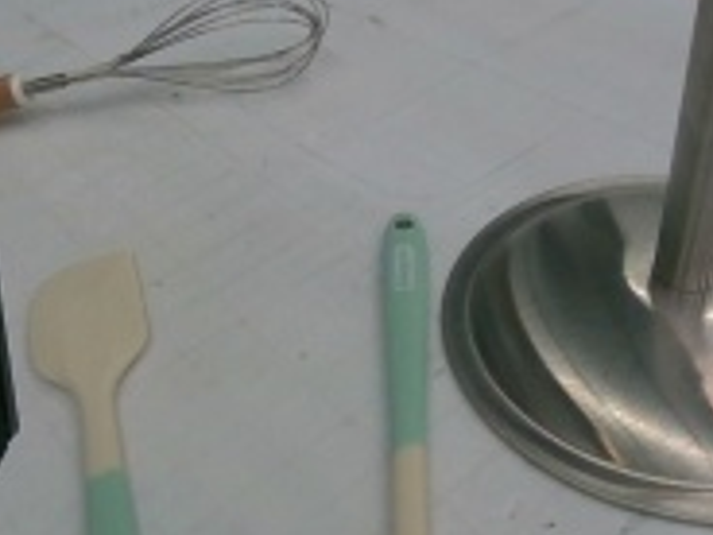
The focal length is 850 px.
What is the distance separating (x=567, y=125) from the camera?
362mm

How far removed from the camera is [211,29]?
47.0 centimetres

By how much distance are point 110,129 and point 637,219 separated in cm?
24.2

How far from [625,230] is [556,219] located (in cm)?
2.5

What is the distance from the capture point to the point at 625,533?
0.22 m

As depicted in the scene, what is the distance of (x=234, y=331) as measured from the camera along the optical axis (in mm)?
288

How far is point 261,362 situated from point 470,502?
8.3 centimetres

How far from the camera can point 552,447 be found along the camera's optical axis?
237 mm

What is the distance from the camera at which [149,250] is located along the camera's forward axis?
32.5cm

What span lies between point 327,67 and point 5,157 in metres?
0.16

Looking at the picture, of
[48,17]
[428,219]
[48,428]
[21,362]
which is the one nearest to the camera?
[48,428]

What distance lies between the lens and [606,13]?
1.431 feet

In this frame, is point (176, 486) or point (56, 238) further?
point (56, 238)

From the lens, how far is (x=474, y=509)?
0.23 m

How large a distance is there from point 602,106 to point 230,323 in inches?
7.54

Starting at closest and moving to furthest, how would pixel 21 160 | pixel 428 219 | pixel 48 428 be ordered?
1. pixel 48 428
2. pixel 428 219
3. pixel 21 160

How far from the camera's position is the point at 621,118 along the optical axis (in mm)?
361

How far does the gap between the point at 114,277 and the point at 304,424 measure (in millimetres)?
105

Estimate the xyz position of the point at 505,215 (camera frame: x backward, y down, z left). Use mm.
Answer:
(-317, -20, -55)

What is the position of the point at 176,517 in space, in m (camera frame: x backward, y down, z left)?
(-0.235, 0.070, 0.051)

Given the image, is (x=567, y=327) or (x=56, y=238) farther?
(x=56, y=238)

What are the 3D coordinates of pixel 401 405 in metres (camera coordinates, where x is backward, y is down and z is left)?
(-0.252, 0.041, -0.013)

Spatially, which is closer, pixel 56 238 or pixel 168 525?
pixel 168 525
